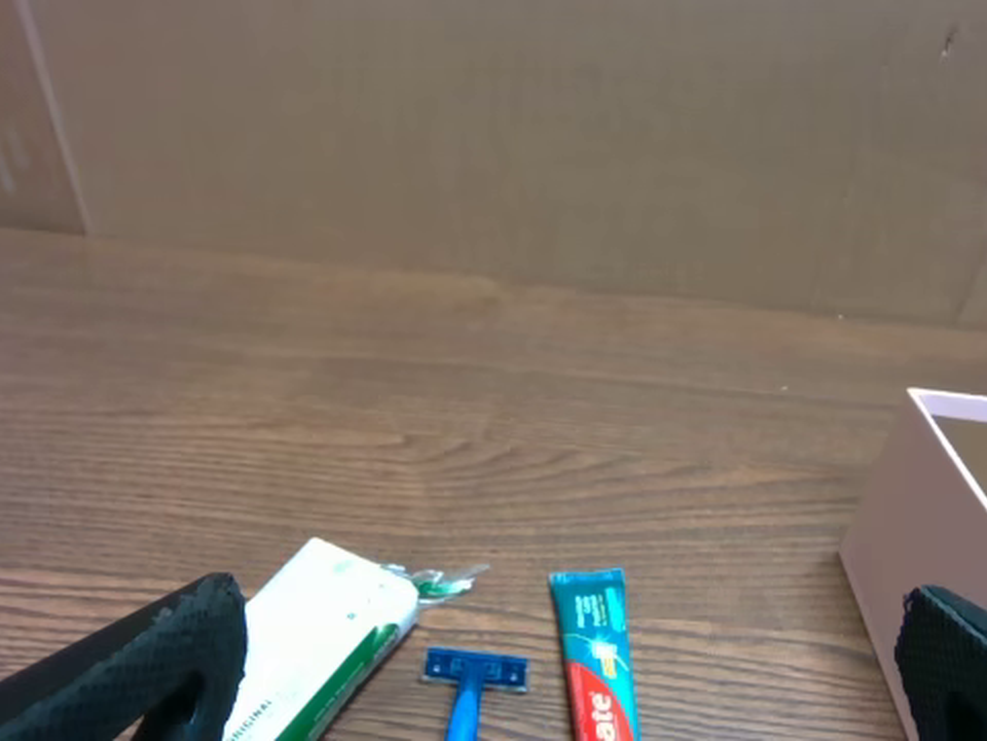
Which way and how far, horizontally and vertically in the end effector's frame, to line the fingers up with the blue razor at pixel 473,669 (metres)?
left by 0.04 m, down by 0.15 m

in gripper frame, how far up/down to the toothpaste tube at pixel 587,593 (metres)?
down by 0.15 m

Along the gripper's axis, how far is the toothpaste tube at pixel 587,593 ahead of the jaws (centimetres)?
15 cm

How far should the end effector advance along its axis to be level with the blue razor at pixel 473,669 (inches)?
4 in

